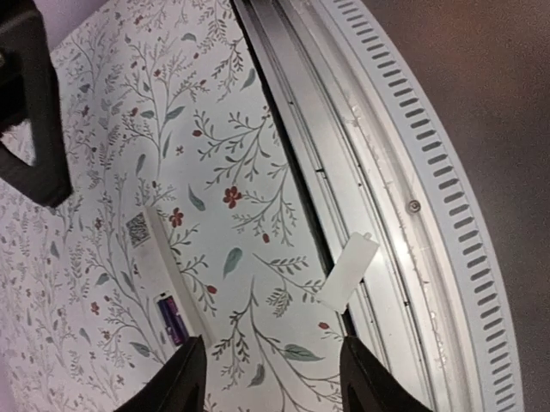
Which one is farther, camera-wise: the surface at (87, 222) or the surface at (426, 371)?
the surface at (87, 222)

Which one is farther, camera-wise: the surface at (48, 281) or the surface at (349, 224)?
the surface at (48, 281)

Which one is farther, camera-wise: the surface at (396, 201) or the surface at (51, 83)?
the surface at (396, 201)

